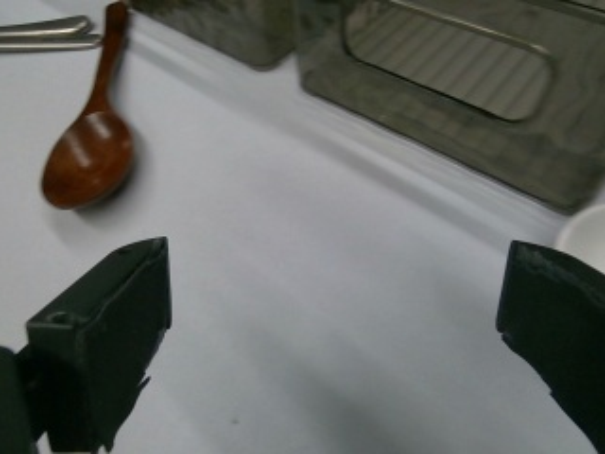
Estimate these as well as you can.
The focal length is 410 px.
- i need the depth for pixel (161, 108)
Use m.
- 0.220 metres
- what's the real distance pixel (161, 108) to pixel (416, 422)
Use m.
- 0.191 metres
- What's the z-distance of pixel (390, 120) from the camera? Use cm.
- 19.1 centimetres
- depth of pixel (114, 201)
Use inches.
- 7.4 inches
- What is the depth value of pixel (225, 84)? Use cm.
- 22.7 centimetres
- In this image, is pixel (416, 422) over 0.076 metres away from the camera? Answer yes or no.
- yes
